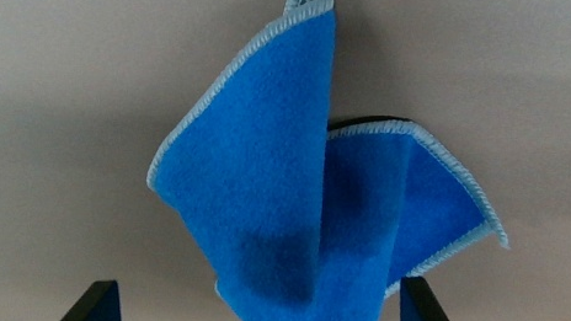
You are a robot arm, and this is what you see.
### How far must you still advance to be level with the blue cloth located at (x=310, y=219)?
0.9 cm

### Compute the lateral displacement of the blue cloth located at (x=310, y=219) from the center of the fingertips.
1.7 cm right

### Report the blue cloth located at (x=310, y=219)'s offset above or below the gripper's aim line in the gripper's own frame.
2.0 cm up

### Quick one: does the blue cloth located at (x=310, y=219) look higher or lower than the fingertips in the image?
higher

